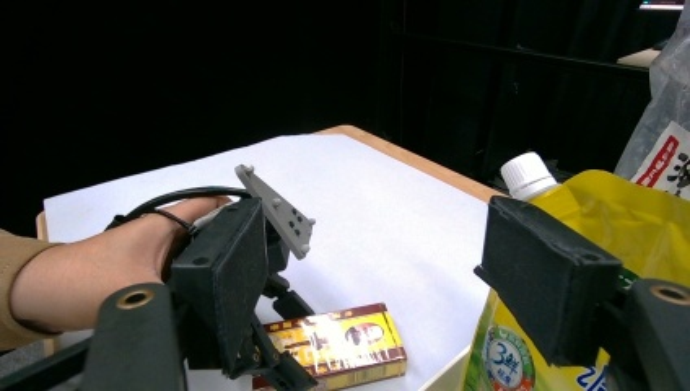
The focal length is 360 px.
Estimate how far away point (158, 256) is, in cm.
22.2
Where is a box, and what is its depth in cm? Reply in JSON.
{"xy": [344, 342], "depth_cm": 28.9}
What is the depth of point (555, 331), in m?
0.07
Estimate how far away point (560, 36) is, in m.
1.63
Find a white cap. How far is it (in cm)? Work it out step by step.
Location: (526, 175)
Edges: (516, 156), (536, 194)
Size in pixels = sqrt((536 - 516)^2 + (194 - 156)^2) = 43 px
Physical size: about 2.1 cm
Depth = focal length * physical size / size in pixels = 360 * 2.1 / 43 = 17.6 cm
